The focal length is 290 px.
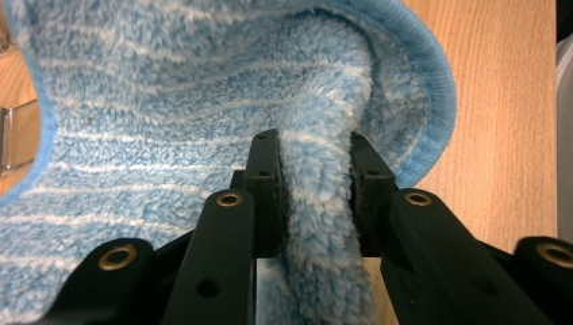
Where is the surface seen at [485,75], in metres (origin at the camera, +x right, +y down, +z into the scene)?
(0.091, -0.040, 0.133)

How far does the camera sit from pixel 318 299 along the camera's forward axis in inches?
3.05

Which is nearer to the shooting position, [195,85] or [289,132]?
[289,132]

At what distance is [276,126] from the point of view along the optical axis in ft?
0.373

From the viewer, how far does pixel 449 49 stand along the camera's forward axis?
5.55 inches

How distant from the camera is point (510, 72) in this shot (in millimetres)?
132

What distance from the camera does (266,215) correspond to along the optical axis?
81mm

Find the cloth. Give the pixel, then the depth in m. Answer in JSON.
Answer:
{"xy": [204, 81], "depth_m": 0.125}

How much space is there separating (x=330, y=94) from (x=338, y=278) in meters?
0.055

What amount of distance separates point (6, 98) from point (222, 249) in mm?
214

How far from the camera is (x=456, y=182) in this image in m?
0.119

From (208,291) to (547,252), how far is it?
0.225 feet

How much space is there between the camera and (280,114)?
0.112 meters

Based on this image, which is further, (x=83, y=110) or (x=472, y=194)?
(x=83, y=110)

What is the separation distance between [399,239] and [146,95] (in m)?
0.119

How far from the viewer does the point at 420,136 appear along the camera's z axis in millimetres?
108

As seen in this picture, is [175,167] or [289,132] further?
[175,167]

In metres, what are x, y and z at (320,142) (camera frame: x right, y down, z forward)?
(0.010, -0.006, 0.089)
